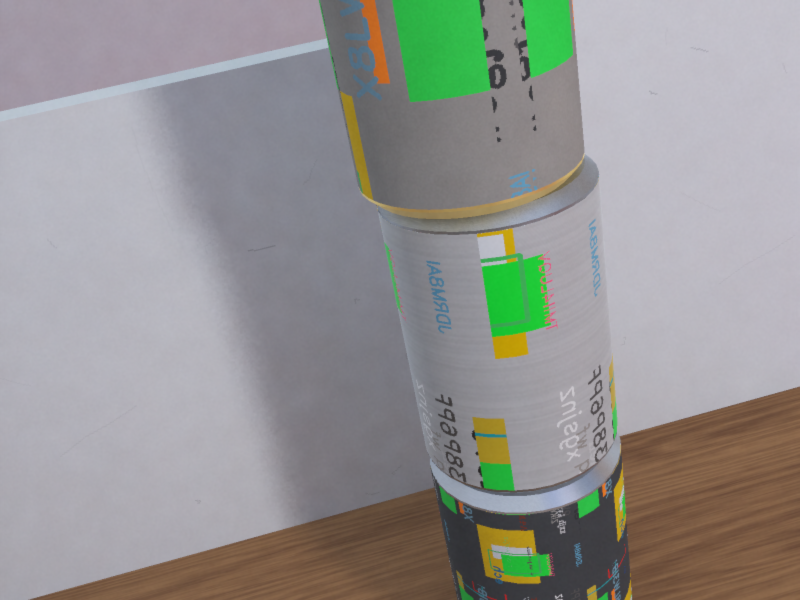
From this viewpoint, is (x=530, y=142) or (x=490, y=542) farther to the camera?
(x=490, y=542)

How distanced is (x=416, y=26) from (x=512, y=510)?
0.563 ft

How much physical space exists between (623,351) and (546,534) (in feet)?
0.603

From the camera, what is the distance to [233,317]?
1.393 ft

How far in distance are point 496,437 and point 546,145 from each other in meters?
0.102

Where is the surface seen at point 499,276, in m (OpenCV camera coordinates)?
(0.030, -0.007, 0.271)

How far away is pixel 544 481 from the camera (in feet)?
1.015

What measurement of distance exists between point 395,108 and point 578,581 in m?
0.192

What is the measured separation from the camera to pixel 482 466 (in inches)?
12.21

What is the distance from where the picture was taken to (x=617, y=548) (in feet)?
1.120

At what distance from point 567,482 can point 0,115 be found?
27.6cm

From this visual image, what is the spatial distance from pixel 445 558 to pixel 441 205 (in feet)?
0.804

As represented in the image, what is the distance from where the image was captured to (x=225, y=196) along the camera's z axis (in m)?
0.398

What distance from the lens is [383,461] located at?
48.0 centimetres

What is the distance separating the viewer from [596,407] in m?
0.308

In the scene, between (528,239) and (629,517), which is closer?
(528,239)

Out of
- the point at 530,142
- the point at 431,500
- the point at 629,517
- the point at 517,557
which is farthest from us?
the point at 431,500

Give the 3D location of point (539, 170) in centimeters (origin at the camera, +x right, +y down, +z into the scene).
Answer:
(4.1, -3.8, 25.8)

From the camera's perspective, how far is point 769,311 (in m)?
0.487

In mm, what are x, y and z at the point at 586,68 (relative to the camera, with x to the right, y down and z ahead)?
(85, -106, 405)

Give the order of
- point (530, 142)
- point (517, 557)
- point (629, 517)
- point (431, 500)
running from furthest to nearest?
point (431, 500)
point (629, 517)
point (517, 557)
point (530, 142)

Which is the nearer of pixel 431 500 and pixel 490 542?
pixel 490 542

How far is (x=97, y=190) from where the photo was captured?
38.5 cm
